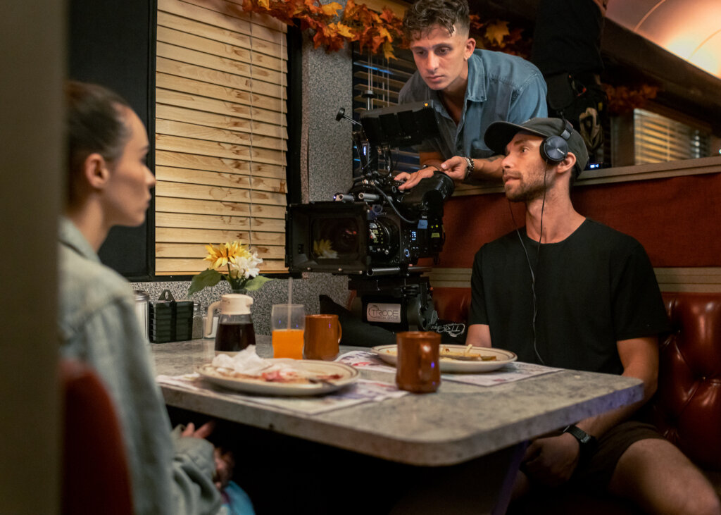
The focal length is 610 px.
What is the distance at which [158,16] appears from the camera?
2.41 metres

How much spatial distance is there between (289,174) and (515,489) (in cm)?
183

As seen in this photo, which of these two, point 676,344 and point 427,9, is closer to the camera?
point 676,344

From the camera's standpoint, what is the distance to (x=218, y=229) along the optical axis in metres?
2.56

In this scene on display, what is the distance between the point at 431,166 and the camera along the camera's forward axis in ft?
7.11

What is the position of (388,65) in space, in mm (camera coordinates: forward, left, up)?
(3352, -152, 1050)

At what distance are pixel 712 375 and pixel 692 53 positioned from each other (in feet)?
16.1

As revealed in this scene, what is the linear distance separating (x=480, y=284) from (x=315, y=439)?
4.23ft

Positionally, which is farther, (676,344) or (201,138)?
(201,138)

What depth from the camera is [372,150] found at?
6.87ft

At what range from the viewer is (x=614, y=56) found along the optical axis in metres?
4.99

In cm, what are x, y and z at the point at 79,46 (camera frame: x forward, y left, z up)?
(219, 100, 75)

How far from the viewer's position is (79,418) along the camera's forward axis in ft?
1.99

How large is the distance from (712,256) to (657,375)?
0.43 metres

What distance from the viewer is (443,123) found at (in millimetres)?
2697

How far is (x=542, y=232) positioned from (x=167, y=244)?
4.65 ft

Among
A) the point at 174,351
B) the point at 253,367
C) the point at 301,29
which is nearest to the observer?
the point at 253,367

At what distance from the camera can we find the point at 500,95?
2529 millimetres

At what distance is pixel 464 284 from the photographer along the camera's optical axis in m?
2.52

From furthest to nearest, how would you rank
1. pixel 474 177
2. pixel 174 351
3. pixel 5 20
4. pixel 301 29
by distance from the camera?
pixel 301 29
pixel 474 177
pixel 174 351
pixel 5 20

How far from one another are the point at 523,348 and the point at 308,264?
750 millimetres

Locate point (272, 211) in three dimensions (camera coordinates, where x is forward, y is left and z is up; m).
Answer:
(2.79, 0.40, 0.21)

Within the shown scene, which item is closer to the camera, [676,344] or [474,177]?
[676,344]
